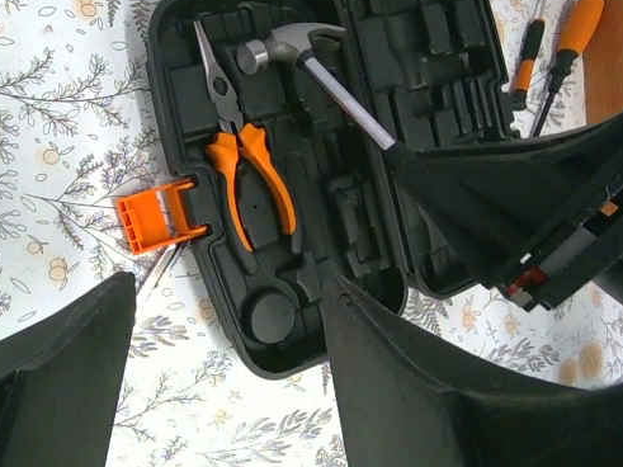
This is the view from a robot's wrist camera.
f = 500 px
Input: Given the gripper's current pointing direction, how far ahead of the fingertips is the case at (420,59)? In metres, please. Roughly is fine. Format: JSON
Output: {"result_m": 0.27}
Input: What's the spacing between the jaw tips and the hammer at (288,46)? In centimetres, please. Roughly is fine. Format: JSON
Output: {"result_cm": 22}
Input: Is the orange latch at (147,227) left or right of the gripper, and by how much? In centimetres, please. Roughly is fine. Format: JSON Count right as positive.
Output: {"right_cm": -5}
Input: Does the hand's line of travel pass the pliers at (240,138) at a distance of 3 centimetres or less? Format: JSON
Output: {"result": false}
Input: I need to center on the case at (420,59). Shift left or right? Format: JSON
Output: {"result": "right"}
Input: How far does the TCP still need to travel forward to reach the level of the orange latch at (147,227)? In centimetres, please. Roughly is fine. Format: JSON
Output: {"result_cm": 11}
